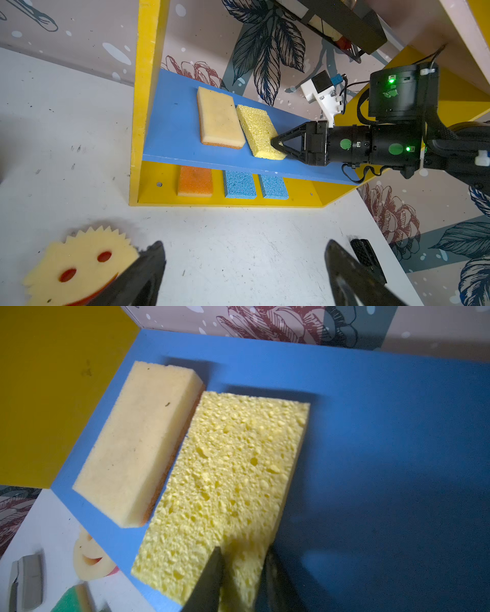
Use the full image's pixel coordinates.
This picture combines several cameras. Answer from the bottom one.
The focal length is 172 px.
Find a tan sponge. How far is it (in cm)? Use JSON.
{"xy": [137, 443], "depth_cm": 12.9}
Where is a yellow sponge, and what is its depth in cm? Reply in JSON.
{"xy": [225, 477], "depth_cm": 9.5}
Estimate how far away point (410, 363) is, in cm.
10.0
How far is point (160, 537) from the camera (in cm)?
9.5
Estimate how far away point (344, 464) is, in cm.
9.7
